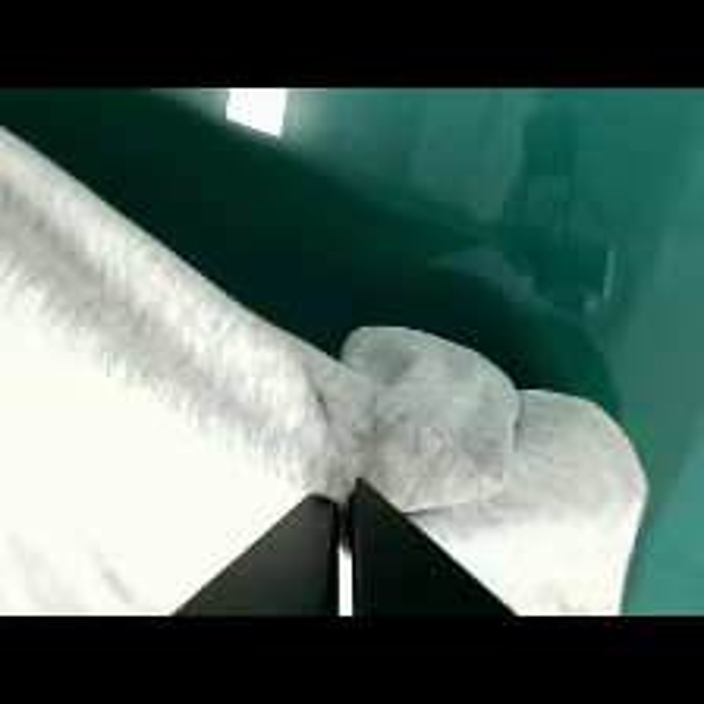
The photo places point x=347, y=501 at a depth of 6.0 in.
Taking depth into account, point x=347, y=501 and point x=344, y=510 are 0.1 in apart.
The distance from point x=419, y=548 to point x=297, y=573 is 0.9 in.
